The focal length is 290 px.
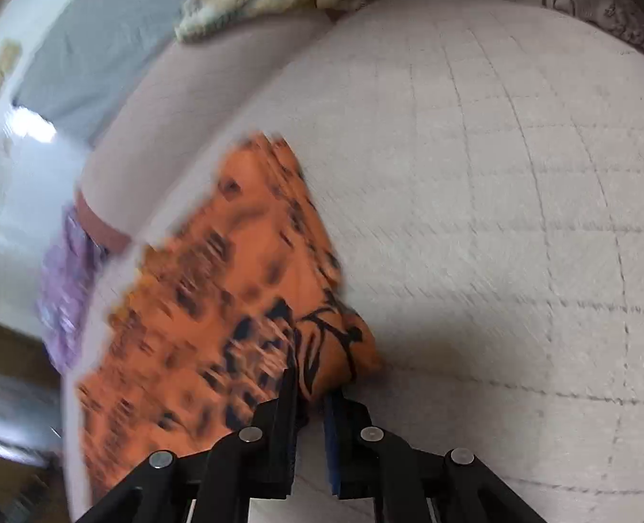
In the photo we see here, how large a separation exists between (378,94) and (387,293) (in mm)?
168

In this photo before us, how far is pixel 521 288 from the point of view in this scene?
98 millimetres

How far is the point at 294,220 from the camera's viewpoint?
16.5 centimetres

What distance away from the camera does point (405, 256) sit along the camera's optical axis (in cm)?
13.5

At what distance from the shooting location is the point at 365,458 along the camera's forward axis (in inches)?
2.55

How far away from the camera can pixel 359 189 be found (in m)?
0.171

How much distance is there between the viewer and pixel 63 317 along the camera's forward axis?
1.644 feet

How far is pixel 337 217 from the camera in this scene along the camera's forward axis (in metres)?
0.173

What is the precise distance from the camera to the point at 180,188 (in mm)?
443

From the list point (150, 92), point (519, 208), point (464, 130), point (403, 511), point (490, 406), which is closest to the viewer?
point (403, 511)

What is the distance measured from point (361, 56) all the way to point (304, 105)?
3.45 inches

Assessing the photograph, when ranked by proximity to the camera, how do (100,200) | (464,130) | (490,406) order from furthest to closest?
(100,200) > (464,130) > (490,406)

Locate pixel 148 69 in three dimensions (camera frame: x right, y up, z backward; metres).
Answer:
(-0.278, 0.337, -0.351)

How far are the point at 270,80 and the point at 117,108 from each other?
325mm

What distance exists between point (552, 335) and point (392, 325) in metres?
0.070

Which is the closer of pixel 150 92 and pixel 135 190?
pixel 150 92

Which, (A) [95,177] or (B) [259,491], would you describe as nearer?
(B) [259,491]

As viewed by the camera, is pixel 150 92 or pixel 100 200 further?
pixel 100 200

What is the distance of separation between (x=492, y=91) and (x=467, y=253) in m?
0.119

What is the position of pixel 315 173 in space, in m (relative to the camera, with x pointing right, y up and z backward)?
(-0.004, 0.064, -0.205)

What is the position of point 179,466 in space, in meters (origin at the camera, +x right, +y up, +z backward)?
(-0.038, -0.054, -0.058)

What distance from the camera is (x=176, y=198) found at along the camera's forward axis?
0.435m

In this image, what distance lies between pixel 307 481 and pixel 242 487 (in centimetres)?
8.0
